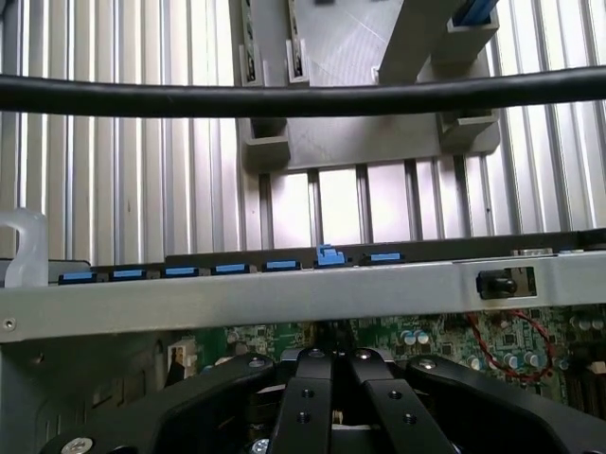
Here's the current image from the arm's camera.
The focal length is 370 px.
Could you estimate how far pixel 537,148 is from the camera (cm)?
Approx. 30.3 centimetres.

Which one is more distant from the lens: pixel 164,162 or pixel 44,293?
Pixel 164,162.

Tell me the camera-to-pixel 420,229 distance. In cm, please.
Approx. 29.6 centimetres.

